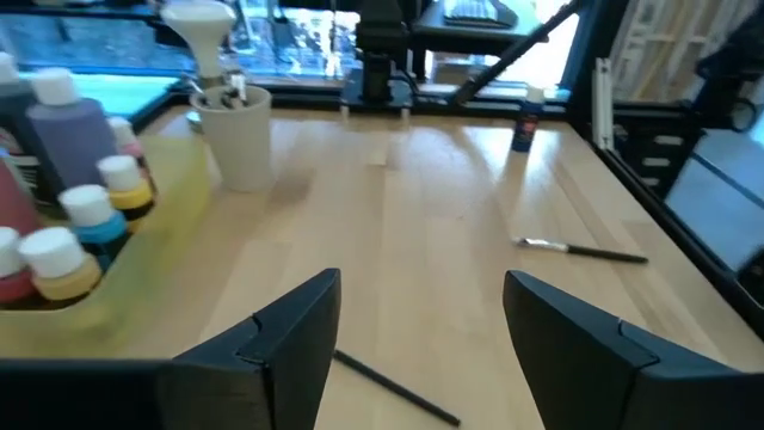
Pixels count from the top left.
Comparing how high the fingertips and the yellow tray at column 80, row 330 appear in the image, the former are higher.
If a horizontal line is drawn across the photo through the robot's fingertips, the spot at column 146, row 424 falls below it.
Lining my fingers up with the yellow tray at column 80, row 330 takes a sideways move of 8.5 inches left.
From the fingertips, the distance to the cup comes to 14.6 inches.
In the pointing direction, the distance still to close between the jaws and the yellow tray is 4.7 inches.
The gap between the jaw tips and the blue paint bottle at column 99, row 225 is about 11.4 inches.
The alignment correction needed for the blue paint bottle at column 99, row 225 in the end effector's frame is 8.9 inches left and 1.9 inches down.
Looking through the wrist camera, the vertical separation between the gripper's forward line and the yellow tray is 4.1 inches down.
